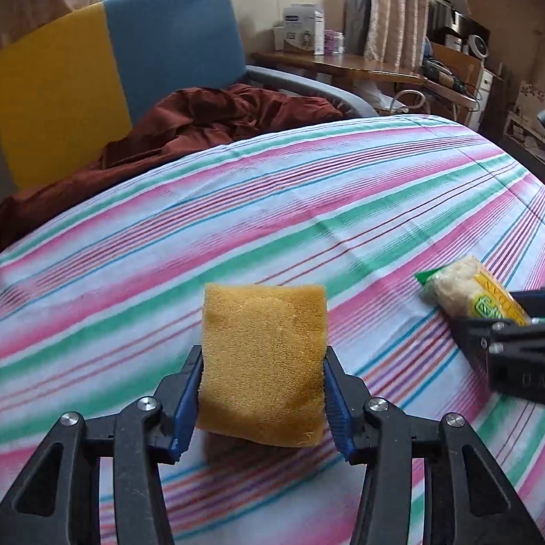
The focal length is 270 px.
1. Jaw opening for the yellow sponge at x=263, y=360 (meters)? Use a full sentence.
The yellow sponge at x=263, y=360 has a width of 0.047 m.
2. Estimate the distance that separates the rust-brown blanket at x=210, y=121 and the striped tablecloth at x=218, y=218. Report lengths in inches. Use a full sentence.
distance from the rust-brown blanket at x=210, y=121 to the striped tablecloth at x=218, y=218 is roughly 11.7 in
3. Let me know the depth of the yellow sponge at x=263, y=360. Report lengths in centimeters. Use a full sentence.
From where the picture was taken, the yellow sponge at x=263, y=360 is about 10.3 cm away.
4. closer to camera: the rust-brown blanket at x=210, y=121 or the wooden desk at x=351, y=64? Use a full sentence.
The rust-brown blanket at x=210, y=121 and the wooden desk at x=351, y=64 differ in depth, and the closer of them is the rust-brown blanket.
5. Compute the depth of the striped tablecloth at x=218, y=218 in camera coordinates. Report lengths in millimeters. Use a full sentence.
The camera sees the striped tablecloth at x=218, y=218 at a depth of 200 mm.
